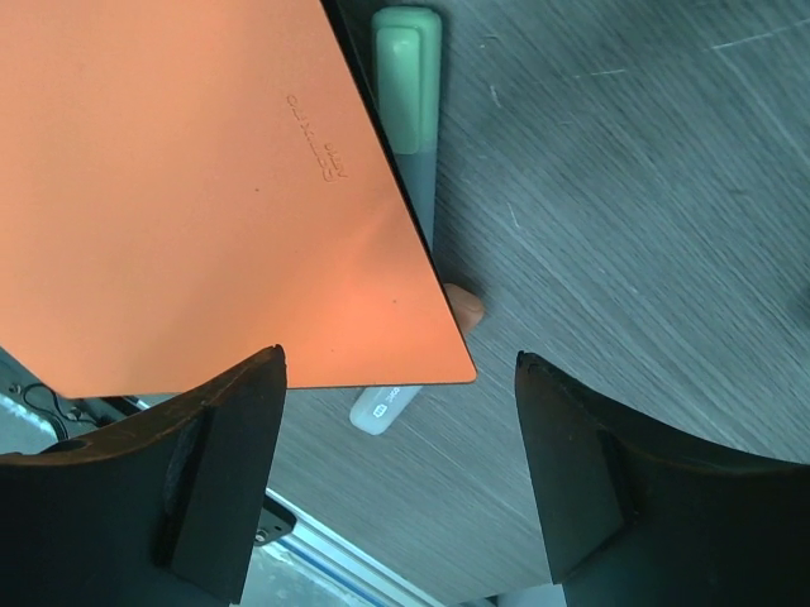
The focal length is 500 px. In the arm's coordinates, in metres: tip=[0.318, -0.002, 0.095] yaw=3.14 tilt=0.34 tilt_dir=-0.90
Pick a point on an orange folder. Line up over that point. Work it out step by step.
Orange folder: at (204, 209)
Where the gripper would land: (426, 282)
Offset right in the image ~ -0.091 m
Offset up in the image ~ 0.018 m
Image right, in the arm's axes = (cos(yaw), sin(yaw)) = (cos(3.14), sin(3.14)) = (-1.000, 0.002)
Image up, in the arm's axes = (-sin(yaw), cos(yaw)) = (-0.002, -1.000)
Move = offset right * image right + offset up * image up = -0.091 * (-1.000, 0.002) + 0.018 * (-0.002, -1.000) = (0.091, -0.018) m
Target = tip + move = (0.318, -0.002) + (0.091, -0.018) = (0.409, -0.020) m
Distance to move = sqrt(0.091**2 + (-0.018)**2) = 0.093 m
Lined up already (within 0.02 m)? 0.093 >= 0.02, so no
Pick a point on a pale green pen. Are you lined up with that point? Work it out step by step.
Pale green pen: at (406, 32)
Where the gripper would land: (426, 282)
Offset right in the image ~ -0.012 m
Offset up in the image ~ 0.081 m
Image right, in the arm's axes = (cos(yaw), sin(yaw)) = (cos(3.14), sin(3.14)) = (-1.000, 0.002)
Image up, in the arm's axes = (-sin(yaw), cos(yaw)) = (-0.002, -1.000)
Move = offset right * image right + offset up * image up = -0.012 * (-1.000, 0.002) + 0.081 * (-0.002, -1.000) = (0.012, -0.081) m
Target = tip + move = (0.318, -0.002) + (0.012, -0.081) = (0.330, -0.083) m
Distance to move = sqrt(0.012**2 + (-0.081)**2) = 0.082 m
Lined up (within 0.02 m)? 0.082 >= 0.02, so no
